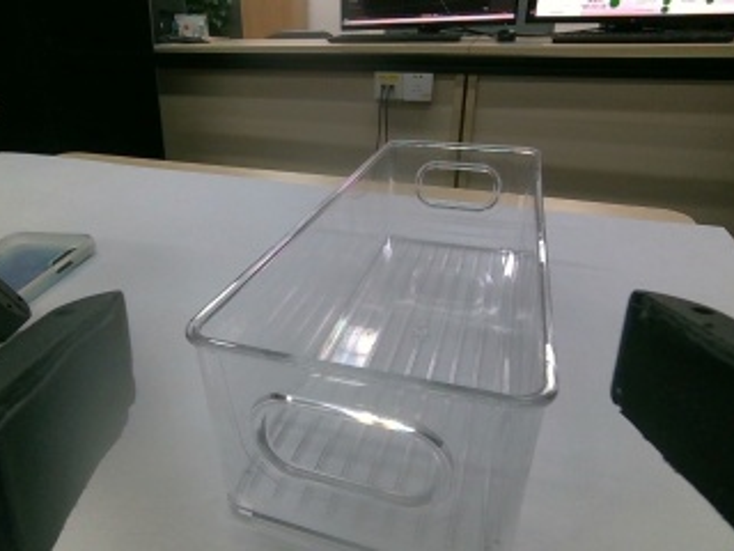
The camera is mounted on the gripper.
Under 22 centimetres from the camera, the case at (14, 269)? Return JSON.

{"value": false}

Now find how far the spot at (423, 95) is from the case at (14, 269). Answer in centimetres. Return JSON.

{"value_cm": 130.3}

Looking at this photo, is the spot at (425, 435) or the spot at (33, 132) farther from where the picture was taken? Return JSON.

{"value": "spot at (33, 132)"}

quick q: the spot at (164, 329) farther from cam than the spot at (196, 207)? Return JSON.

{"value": false}

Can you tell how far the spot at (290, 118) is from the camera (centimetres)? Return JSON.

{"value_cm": 157.3}

